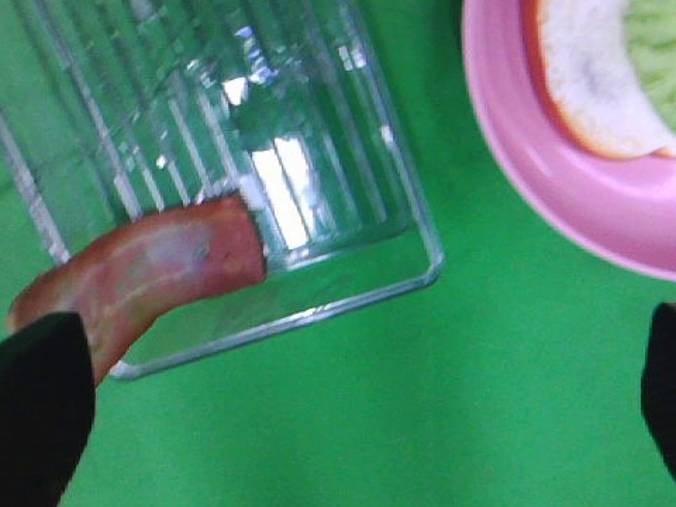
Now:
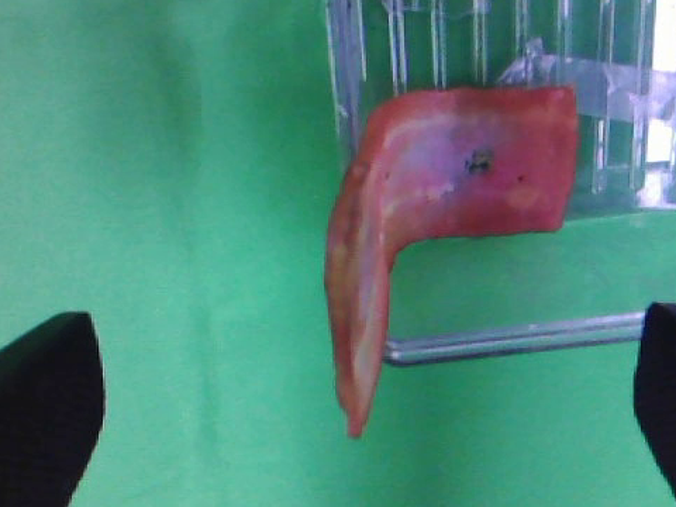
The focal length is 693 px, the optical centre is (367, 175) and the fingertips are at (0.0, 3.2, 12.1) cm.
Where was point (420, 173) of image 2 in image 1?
[161, 266]
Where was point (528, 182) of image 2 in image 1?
[232, 256]
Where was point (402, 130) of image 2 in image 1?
[136, 242]
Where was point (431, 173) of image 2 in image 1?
[170, 264]
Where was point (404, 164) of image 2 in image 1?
[147, 262]
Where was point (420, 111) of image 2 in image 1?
[149, 229]
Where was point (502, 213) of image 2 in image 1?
[225, 278]
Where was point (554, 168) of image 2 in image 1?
[244, 244]
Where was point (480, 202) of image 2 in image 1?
[211, 275]
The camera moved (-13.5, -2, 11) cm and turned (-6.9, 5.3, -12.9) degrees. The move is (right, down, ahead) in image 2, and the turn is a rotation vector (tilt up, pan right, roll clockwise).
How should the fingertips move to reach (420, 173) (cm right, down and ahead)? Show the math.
In image 1: (161, 266)
Lens distortion: small
Without the rotation = (161, 266) rotated by (6.9, -5.3, 12.9) degrees = (84, 127)
Parallax in x = 84 - 420 = -336 px
Pixels from centre = 84 - 367 = -283 px
Depth = (focal length × move right - pixels from centre × move ahead) / parallax = (693 × (-13.5) - (-283) × 11) / (-336) = (-9355.5 - (-3113)) / (-336) = -6242.5 / (-336) = 18.6 cm
Right of the camera = (x - centre x) × depth / focal length = (420 - 367) × 18.6 / 693 = 1.4 cm
Down from the camera = (y - centre y) × depth / focal length = (173 - 175) × 18.6 / 693 = -0.1 cm
From the fingertips = (right, down, depth) - fingertips = (1.4, -0.1, 18.6) - (0.0, 3.2, 12.1) = (1.4, -3.3, 6.5) cm
Between the fingers? no
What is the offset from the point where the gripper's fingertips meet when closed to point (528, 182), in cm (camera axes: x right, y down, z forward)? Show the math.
In image 1: (232, 256)
Lens distortion: small
Without the rotation = (232, 256) rotated by (6.9, -5.3, 12.9) degrees = (160, 134)
Parallax in x = 160 - 528 = -368 px
Pixels from centre = 160 - 367 = -207 px
Depth = (focal length × move right - pixels from centre × move ahead) / parallax = (693 × (-13.5) - (-207) × 11) / (-368) = (-9355.5 - (-2277)) / (-368) = -7078.5 / (-368) = 19.2 cm
Right of the camera = (x - centre x) × depth / focal length = (528 - 367) × 19.2 / 693 = 4.5 cm
Down from the camera = (y - centre y) × depth / focal length = (182 - 175) × 19.2 / 693 = 0.2 cm
From the fingertips = (right, down, depth) - fingertips = (4.5, 0.2, 19.2) - (0.0, 3.2, 12.1) = (4.5, -3.0, 7.1) cm
Between the fingers? no
